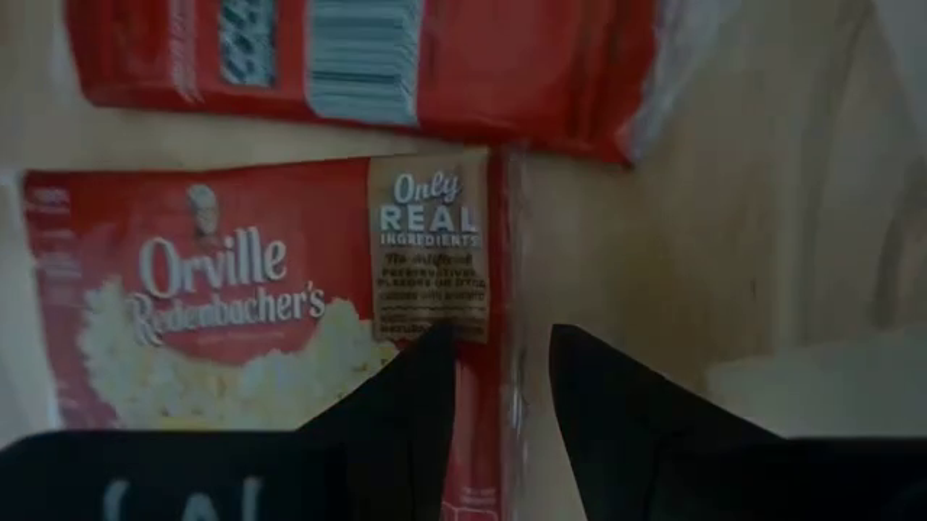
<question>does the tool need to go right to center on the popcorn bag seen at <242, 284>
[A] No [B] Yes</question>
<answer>A</answer>
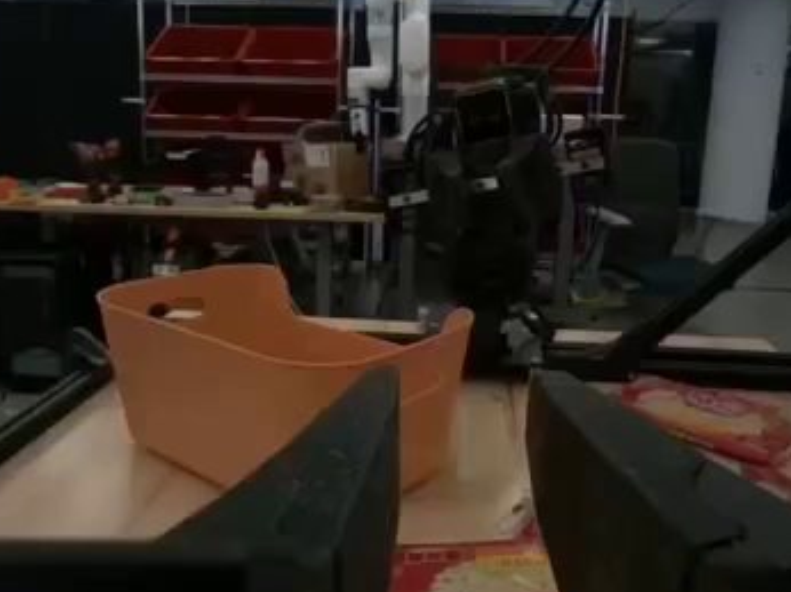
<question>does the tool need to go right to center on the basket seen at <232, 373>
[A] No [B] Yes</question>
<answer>A</answer>
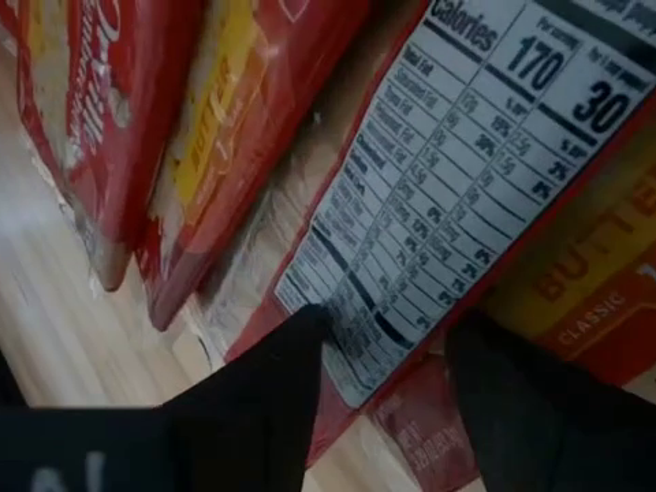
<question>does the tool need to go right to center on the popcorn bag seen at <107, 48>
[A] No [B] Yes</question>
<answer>A</answer>
